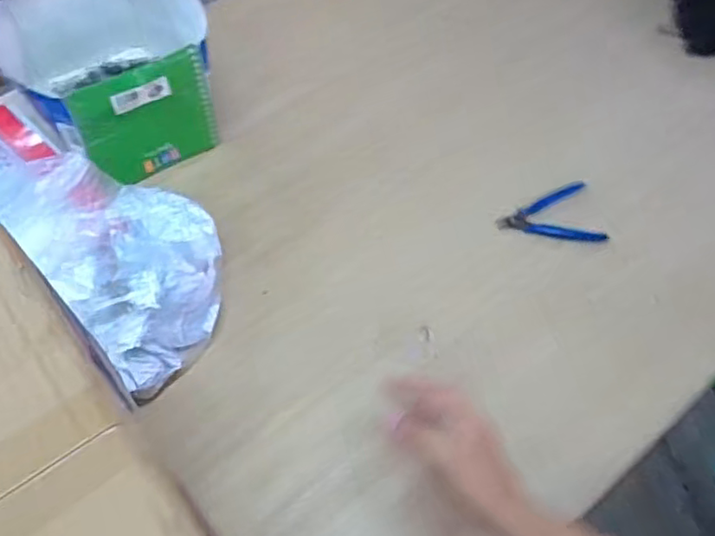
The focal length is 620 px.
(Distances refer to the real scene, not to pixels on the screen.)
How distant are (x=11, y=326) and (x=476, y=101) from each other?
66.8 centimetres

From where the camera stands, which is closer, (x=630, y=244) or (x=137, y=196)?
(x=137, y=196)

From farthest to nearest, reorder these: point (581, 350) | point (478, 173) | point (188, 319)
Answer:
point (478, 173)
point (581, 350)
point (188, 319)

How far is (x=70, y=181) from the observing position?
63.3 cm

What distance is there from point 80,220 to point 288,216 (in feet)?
0.749

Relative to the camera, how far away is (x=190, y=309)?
2.021ft

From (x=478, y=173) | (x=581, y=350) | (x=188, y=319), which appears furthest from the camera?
(x=478, y=173)

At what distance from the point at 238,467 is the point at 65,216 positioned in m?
0.306

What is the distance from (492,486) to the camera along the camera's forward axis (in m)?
0.450

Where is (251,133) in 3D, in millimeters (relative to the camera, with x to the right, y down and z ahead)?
(-138, -174, 810)

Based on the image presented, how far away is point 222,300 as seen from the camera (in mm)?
653

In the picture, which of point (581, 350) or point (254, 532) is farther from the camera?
point (581, 350)

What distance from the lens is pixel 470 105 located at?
830mm

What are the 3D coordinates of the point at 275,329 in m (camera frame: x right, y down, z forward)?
(-0.087, 0.065, 0.658)

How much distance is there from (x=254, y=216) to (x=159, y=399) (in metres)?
0.246

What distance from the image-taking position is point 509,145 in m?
0.791

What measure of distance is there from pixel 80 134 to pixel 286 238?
25.2cm

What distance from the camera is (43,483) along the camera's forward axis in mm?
269

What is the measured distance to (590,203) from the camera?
0.764 m

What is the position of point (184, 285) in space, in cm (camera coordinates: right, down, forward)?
(-17.0, 1.7, 61.0)

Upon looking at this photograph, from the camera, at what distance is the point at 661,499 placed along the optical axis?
4.841 ft

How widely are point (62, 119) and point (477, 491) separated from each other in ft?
1.867

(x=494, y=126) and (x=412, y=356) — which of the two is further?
(x=494, y=126)
